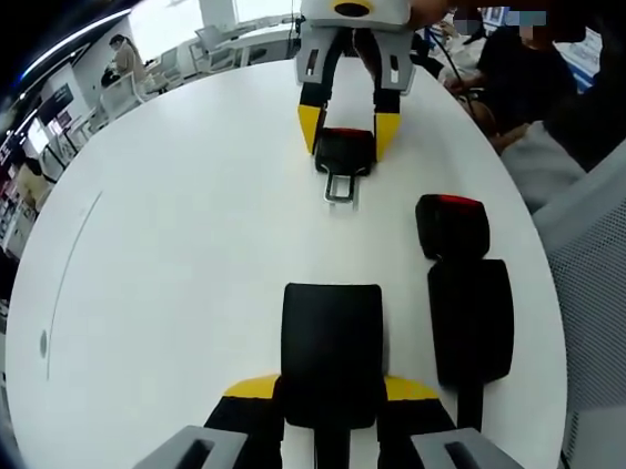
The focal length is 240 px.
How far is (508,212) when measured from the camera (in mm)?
178

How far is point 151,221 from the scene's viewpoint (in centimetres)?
20.1

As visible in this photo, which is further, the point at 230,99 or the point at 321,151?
the point at 230,99

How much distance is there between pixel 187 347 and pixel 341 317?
11.3 cm

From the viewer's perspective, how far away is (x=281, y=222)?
184 mm

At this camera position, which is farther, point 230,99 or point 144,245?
point 230,99

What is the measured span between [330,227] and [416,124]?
197mm

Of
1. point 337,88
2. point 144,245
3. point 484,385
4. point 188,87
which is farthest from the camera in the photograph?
point 188,87

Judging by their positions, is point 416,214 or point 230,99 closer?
point 416,214

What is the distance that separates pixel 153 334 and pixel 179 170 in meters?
0.184

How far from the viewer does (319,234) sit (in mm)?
175

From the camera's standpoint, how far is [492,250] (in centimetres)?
15.8

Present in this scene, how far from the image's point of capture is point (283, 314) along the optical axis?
0.378ft

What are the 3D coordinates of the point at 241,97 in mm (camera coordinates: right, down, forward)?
(-121, -233, 334)

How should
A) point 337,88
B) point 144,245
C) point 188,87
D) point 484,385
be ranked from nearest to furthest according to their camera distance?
point 484,385 < point 144,245 < point 337,88 < point 188,87

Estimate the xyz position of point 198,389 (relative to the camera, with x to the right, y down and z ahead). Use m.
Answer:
(-0.080, 0.100, 0.118)

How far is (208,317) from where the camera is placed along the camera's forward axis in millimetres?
146

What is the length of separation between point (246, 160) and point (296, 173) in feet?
0.199

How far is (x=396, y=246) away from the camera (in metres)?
0.165

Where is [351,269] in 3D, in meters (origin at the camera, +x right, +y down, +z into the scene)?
(0.026, 0.024, 0.158)

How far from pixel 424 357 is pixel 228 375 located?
127 millimetres

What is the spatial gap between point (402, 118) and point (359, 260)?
0.216 m

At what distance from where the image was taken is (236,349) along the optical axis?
13.3 cm
